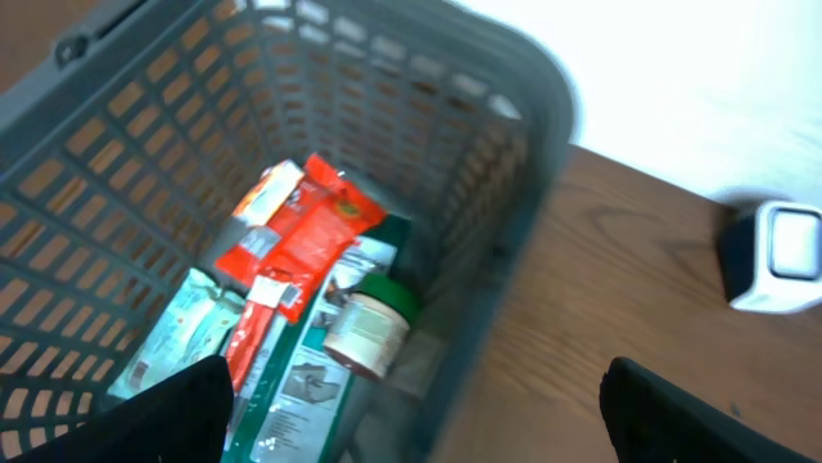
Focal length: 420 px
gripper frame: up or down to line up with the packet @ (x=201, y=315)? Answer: down
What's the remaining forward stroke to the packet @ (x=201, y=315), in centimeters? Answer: 25.6 centimeters
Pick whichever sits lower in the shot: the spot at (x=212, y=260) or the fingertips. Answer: the fingertips
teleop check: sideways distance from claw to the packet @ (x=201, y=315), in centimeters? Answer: left by 20.8 centimeters
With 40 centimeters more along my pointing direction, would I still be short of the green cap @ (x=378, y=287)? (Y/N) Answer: N
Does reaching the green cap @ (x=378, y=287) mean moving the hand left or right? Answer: left
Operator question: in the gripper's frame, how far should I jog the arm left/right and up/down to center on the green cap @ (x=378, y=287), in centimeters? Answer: left by 3.4 centimeters, down by 15.2 centimeters
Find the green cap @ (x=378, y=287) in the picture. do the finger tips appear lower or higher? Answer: lower
